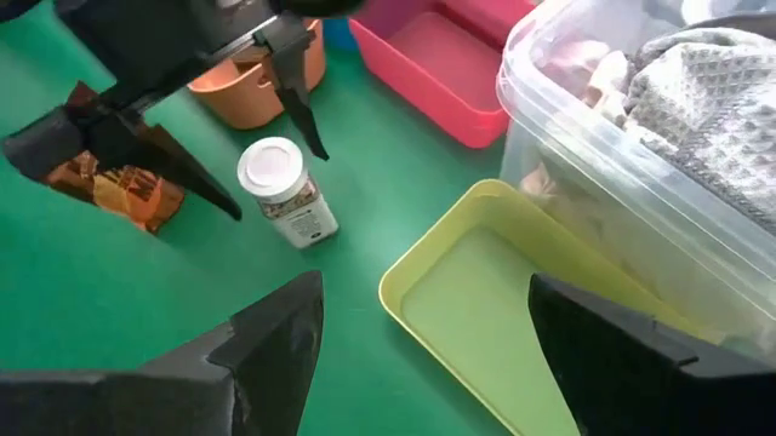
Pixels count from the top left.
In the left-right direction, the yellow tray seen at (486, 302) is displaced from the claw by 65mm to the right.
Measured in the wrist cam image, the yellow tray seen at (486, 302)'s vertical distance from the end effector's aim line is 120mm down.
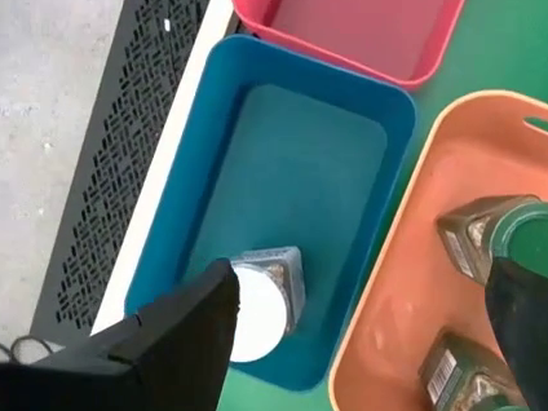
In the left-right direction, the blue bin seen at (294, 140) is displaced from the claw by 32mm to the left.
